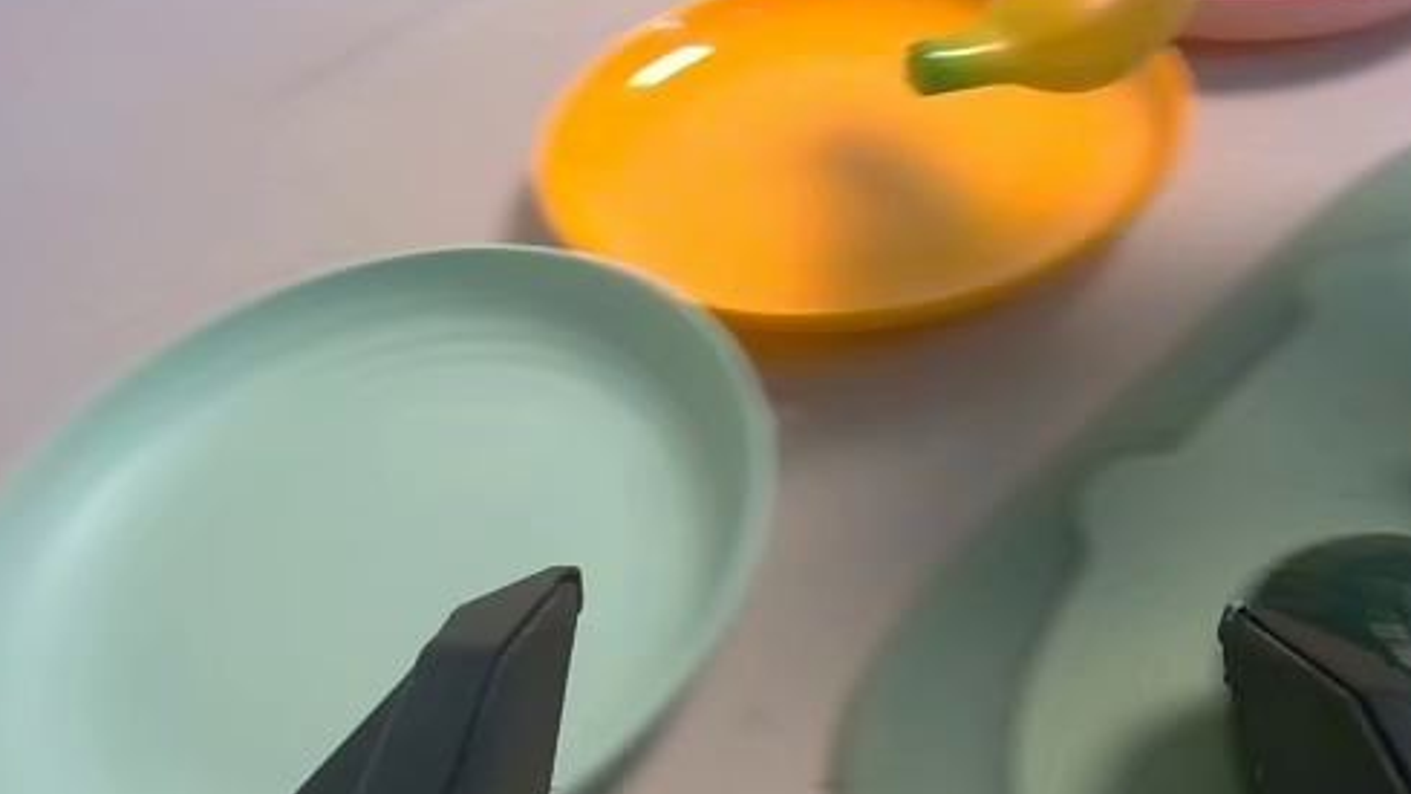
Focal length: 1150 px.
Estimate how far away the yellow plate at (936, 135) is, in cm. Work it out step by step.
Actual size ≈ 20.0 cm
Opposite edges: (532, 193), (1189, 99)
Apparent size = √((1189 − 532)² + (193 − 99)²) = 664 px
Depth = focal length × actual size ÷ apparent size = 1150 × 20.0 ÷ 664 = 34.6 cm
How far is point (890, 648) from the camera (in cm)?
25.3
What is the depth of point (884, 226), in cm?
34.2
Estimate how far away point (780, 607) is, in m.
0.264
